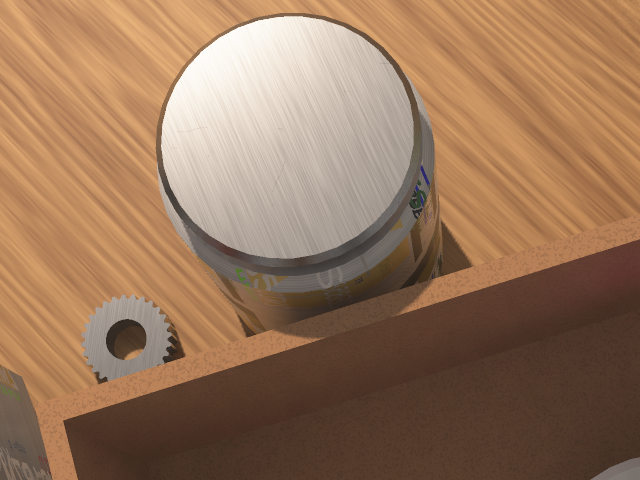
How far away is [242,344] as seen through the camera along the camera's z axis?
44.1 centimetres

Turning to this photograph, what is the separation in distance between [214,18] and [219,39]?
0.522 feet

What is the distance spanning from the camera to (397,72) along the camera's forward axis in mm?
433

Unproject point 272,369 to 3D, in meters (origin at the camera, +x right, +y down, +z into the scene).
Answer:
(-0.014, 0.039, 0.459)

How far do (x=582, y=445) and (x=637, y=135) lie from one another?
118 millimetres

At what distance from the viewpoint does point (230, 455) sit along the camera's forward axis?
55.1 centimetres

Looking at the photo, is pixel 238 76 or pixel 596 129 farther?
pixel 596 129

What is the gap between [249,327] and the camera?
1.818 feet

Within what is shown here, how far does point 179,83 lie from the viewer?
1.439ft

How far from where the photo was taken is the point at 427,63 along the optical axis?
58.4 cm

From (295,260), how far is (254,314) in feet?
0.244

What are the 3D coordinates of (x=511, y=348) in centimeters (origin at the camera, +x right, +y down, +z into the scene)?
(6.9, 3.9, 54.8)

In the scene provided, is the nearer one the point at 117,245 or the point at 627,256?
the point at 627,256

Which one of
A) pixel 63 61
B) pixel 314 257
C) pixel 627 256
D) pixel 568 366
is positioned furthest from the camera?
pixel 63 61

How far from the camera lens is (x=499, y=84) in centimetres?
57.9

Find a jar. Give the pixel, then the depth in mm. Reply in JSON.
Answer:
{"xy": [300, 169], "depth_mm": 429}

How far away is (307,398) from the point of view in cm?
52.3

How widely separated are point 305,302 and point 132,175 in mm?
153
